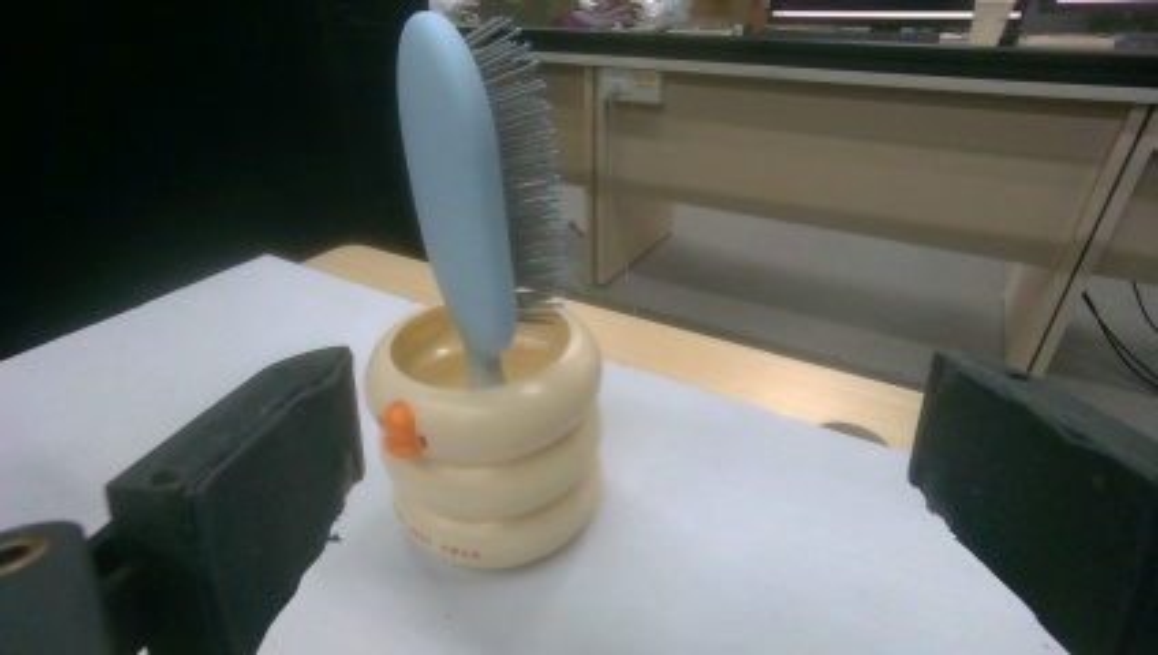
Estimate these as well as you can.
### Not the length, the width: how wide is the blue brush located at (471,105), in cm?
In reality, the blue brush located at (471,105) is 4.5cm wide.

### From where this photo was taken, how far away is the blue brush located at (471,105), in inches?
The depth of the blue brush located at (471,105) is 6.2in.

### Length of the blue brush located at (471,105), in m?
The maximum extent of the blue brush located at (471,105) is roughly 0.097m.

